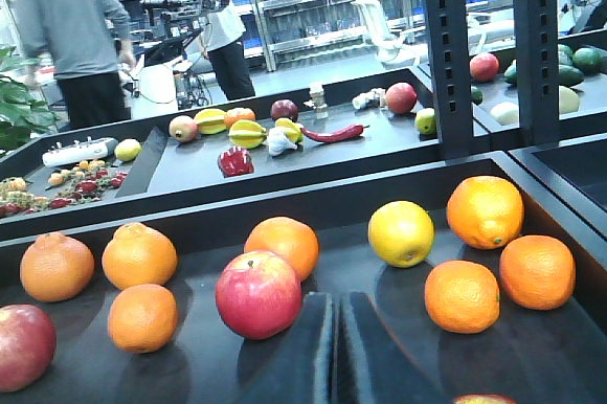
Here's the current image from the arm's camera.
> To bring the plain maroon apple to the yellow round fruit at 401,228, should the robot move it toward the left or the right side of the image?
right
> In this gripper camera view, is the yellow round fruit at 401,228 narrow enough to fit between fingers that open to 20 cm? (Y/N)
Y
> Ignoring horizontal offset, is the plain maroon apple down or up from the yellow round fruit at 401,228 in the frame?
down
